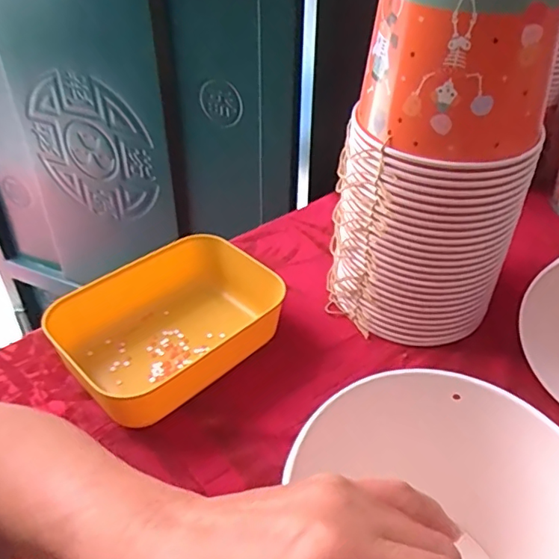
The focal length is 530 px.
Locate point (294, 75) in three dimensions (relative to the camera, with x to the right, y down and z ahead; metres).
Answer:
(0.020, -0.259, 0.655)

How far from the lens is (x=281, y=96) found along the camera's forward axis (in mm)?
674

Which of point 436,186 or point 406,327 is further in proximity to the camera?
point 406,327

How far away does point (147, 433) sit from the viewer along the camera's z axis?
0.450m

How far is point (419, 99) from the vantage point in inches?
14.91

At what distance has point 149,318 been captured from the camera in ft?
1.784

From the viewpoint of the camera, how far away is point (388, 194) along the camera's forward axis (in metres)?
0.427

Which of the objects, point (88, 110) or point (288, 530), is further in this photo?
point (88, 110)

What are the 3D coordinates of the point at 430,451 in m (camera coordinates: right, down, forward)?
(0.094, 0.106, 0.328)

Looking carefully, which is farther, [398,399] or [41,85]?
[41,85]

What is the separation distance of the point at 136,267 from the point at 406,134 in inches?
11.29

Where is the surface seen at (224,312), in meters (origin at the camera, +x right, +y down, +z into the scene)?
(-0.058, 0.035, 0.567)

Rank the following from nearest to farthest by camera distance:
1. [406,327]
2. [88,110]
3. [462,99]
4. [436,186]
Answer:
1. [462,99]
2. [436,186]
3. [406,327]
4. [88,110]

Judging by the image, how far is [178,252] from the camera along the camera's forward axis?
542 mm

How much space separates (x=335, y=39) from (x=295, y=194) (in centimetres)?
21.9

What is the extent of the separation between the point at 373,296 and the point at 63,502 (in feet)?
1.082

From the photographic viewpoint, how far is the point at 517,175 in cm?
44.0

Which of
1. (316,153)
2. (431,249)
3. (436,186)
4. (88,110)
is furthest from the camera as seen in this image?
(88,110)

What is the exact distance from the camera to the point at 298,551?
0.566 ft

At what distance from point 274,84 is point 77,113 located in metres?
0.403

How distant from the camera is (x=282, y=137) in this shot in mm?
717

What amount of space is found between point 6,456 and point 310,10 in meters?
0.564

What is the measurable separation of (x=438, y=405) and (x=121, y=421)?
0.804 ft
